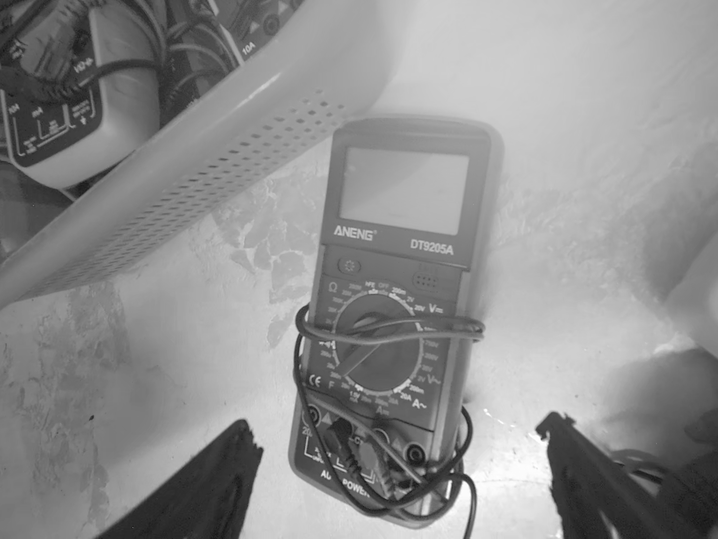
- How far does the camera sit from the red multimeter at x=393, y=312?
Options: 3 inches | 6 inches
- 6 inches
